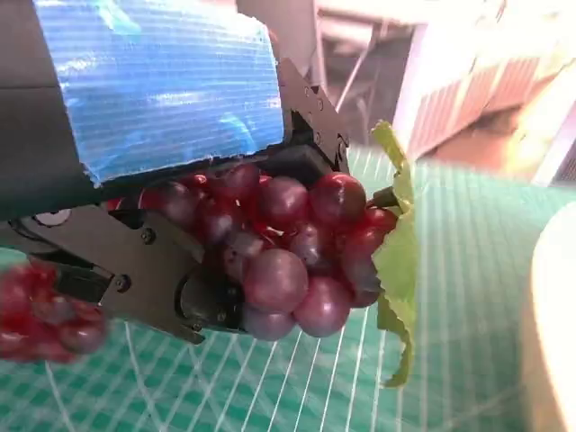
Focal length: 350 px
> Let me know whether the mat seen at x=449, y=270 is farther from the camera than 5 inches. Yes or no?
Yes
